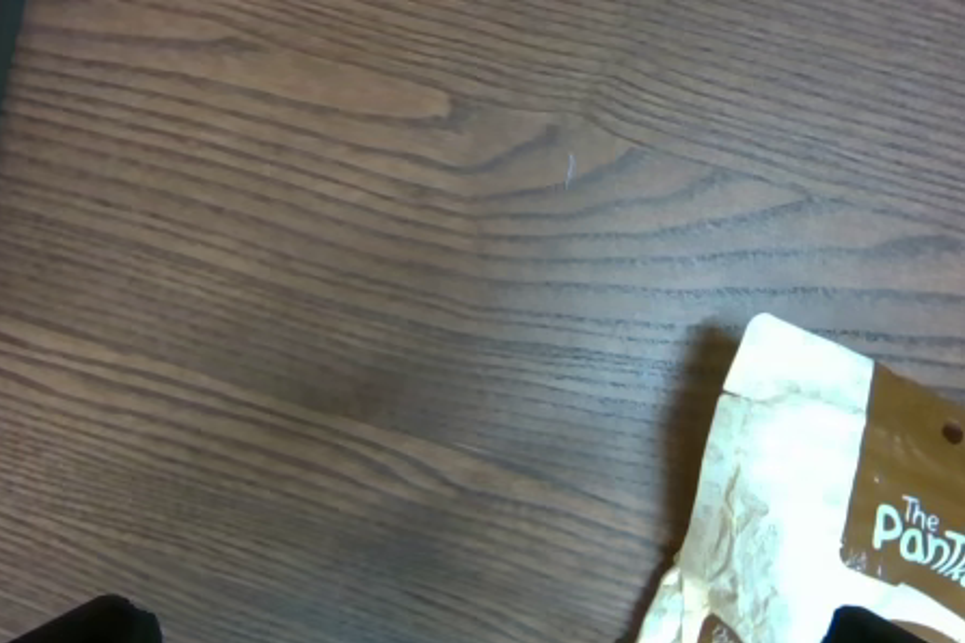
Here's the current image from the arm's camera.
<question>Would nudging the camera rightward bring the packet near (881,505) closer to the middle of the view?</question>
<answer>yes</answer>
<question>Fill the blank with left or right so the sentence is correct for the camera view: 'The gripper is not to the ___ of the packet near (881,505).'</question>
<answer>right</answer>
